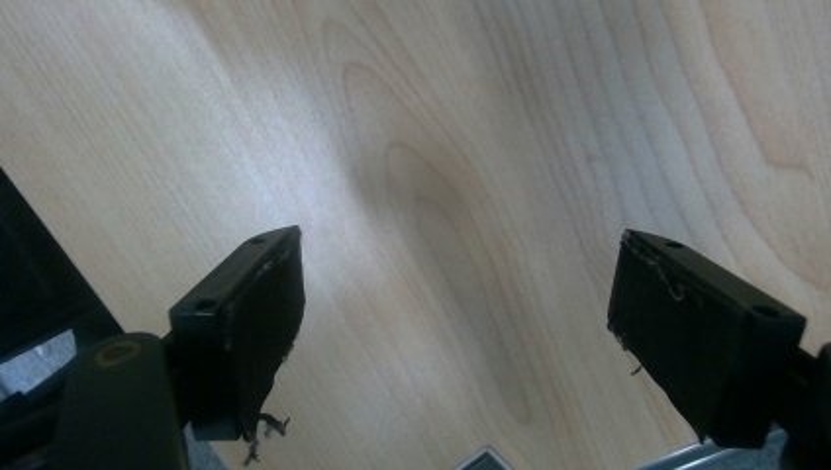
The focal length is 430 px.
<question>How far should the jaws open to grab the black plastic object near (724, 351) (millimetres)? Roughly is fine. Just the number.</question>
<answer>31</answer>
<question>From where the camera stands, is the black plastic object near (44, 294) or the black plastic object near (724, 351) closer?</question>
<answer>black plastic object near (724, 351)</answer>
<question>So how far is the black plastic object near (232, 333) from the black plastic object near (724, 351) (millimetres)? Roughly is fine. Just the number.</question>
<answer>97</answer>
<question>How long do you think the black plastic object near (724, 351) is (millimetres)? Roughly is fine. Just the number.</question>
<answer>45</answer>
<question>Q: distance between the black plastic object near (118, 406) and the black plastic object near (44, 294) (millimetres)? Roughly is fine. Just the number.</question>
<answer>267</answer>
